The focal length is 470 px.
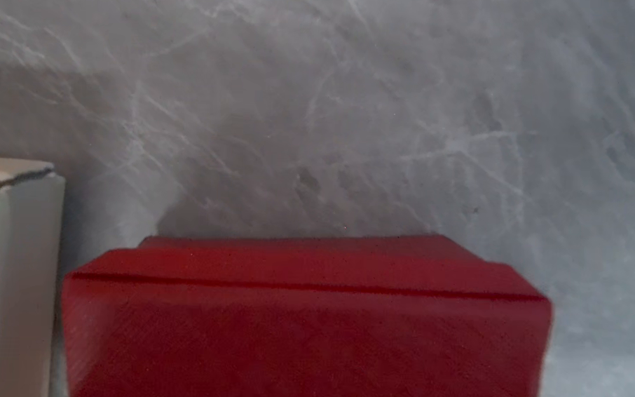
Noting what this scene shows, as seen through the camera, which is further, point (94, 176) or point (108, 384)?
point (94, 176)

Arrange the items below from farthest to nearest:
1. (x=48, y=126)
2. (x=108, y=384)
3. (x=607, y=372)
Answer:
1. (x=607, y=372)
2. (x=48, y=126)
3. (x=108, y=384)

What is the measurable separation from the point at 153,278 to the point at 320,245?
0.168ft

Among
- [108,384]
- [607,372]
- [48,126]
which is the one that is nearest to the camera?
[108,384]

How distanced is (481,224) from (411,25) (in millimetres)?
54

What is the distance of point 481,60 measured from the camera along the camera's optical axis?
5.02 inches

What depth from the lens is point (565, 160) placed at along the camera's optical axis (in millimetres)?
133

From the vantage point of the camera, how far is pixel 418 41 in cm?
12.5

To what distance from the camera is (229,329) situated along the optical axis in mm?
83

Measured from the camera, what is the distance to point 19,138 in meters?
0.121

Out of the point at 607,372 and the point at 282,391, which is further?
the point at 607,372

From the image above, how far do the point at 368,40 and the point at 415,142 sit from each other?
2.8cm

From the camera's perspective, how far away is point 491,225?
0.134 metres

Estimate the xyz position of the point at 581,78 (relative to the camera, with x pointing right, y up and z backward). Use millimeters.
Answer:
(71, 30, -130)

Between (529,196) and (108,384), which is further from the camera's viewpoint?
(529,196)

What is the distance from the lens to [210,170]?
0.126 meters

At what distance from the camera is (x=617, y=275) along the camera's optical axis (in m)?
0.139

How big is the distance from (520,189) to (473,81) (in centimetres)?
3.1

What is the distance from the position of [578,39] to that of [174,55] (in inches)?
4.23

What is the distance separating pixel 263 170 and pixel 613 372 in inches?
4.56

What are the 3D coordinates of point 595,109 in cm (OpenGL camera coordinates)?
(7.5, 2.3, -13.2)

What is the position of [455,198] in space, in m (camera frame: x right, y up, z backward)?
(0.038, 0.000, -0.132)

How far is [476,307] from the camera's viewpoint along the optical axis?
8.3 cm
